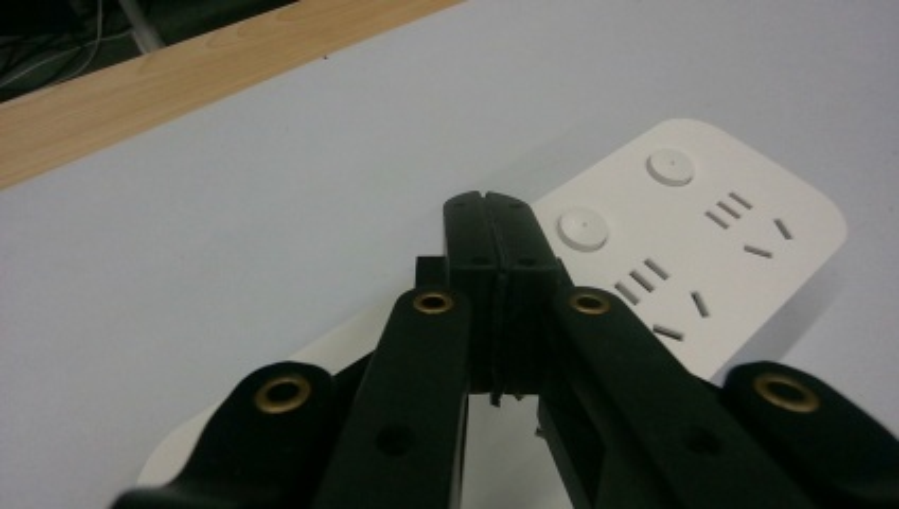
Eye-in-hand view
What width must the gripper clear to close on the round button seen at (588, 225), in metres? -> 0.015 m
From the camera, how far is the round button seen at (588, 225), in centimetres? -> 13.7 cm
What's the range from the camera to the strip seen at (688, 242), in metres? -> 0.136 m
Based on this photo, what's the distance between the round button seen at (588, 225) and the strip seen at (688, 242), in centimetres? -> 3.0 cm
